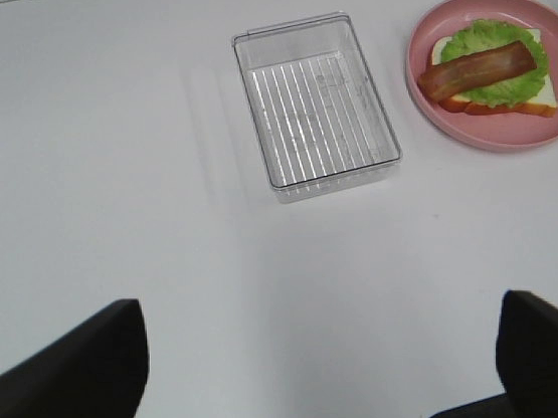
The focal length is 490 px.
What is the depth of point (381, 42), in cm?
59.5
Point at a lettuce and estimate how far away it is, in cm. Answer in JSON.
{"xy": [486, 34], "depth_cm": 56.6}
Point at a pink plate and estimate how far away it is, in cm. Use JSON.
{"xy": [513, 131], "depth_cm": 54.6}
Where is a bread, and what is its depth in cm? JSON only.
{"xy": [544, 105], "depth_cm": 54.0}
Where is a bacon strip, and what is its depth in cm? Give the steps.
Pixel: (481, 69)
Endpoints: (420, 88), (529, 53)
Apparent size = √((529 − 420)² + (88 − 53)²) = 114 px
Real size ≈ 12.6 cm
Depth = focal length × real size / apparent size = 490 × 12.6 / 114 = 54.2 cm
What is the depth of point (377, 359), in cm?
45.3
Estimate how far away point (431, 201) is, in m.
0.517
